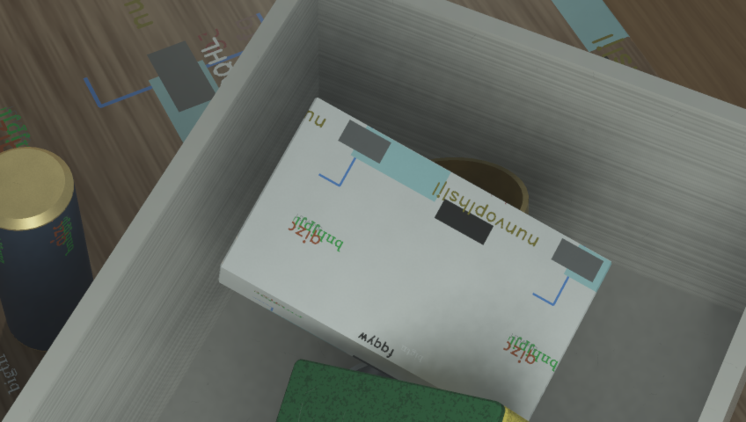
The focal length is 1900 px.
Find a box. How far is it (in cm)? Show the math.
Position in the image: (411, 265)
Opposite edges: (264, 187), (563, 354)
Size in pixels = sqrt((563 - 264)^2 + (354 - 187)^2) = 342 px
Physical size: about 16.4 cm
Depth = focal length * physical size / size in pixels = 1900 * 16.4 / 342 = 91.1 cm
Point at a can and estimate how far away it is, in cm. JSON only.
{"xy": [40, 245], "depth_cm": 99.3}
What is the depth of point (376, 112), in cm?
110.9
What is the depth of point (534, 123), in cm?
105.0
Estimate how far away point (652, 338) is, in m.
1.095
